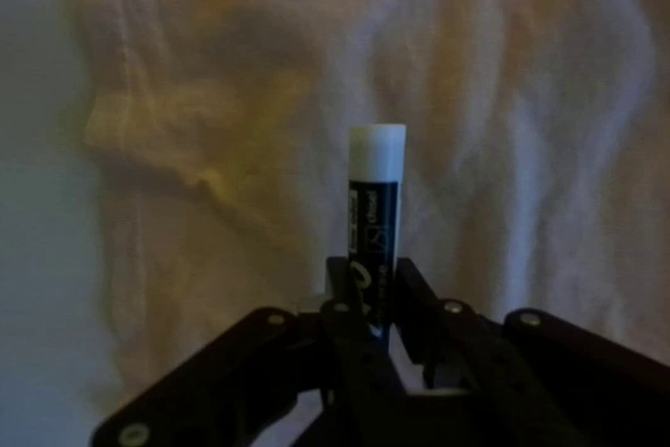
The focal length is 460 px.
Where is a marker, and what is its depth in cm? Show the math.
Pixel: (374, 229)
Edges: (348, 231), (397, 234)
Apparent size = sqrt((397 - 348)**2 + (234 - 231)**2) = 49 px
Physical size ~ 1.6 cm
Depth = focal length * physical size / apparent size = 460 * 1.6 / 49 = 15.0 cm
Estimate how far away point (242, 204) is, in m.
0.22
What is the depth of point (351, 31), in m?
0.18
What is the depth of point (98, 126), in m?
0.23
